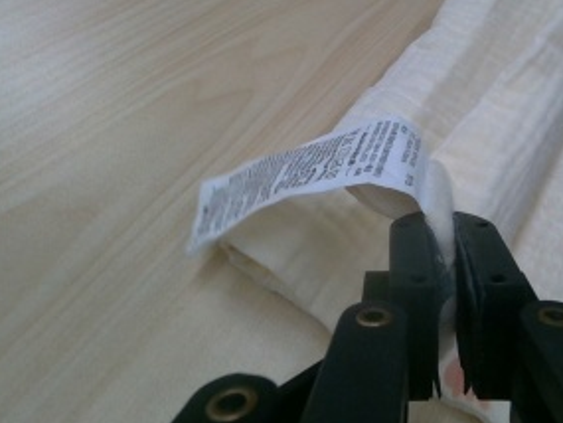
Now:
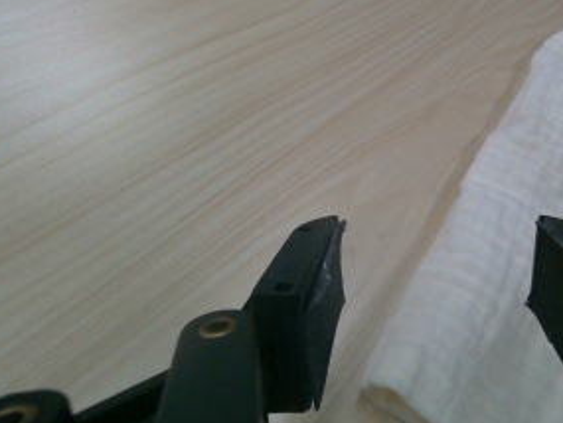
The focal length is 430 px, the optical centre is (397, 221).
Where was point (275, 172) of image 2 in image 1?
[178, 37]
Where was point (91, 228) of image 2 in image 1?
[4, 80]
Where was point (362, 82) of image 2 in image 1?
out of view
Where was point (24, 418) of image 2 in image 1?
on the gripper
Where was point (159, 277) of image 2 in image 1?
[70, 114]
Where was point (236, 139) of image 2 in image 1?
[140, 12]
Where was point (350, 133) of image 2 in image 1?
[250, 5]
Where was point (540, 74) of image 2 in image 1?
out of view
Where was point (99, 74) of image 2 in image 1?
out of view
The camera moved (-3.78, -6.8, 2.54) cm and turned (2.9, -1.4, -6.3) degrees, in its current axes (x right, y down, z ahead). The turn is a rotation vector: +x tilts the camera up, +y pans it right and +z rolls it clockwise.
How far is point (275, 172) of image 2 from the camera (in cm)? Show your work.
In image 1: (178, 37)
Lens distortion: small
Without the rotation = (178, 37) rotated by (-2.9, 1.4, 6.3) degrees = (215, 43)
Shift in y = 43 - 172 = -129 px
Pixels from centre = 43 - 221 = -178 px
Depth = (focal length * move down - pixels from centre * move ahead) / shift = (430 * (-6.8) - (-178) * 2.54) / (-129) = (-2924 - (-452.12)) / (-129) = -2471.88 / (-129) = 19.2 cm
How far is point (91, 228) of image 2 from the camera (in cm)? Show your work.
In image 1: (4, 80)
Lens distortion: small
Without the rotation = (4, 80) rotated by (-2.9, 1.4, 6.3) degrees = (45, 67)
Shift in y = 67 - 228 = -161 px
Pixels from centre = 67 - 221 = -154 px
Depth = (focal length * move down - pixels from centre * move ahead) / shift = (430 * (-6.8) - (-154) * 2.54) / (-161) = (-2924 - (-391.16)) / (-161) = -2532.84 / (-161) = 15.7 cm
